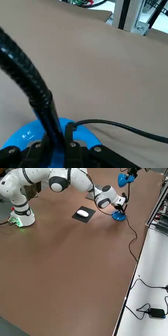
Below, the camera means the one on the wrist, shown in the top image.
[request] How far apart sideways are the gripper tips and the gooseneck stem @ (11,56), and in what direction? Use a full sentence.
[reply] To line the gripper up with the gooseneck stem @ (11,56), it needs to move 0.4 in left.
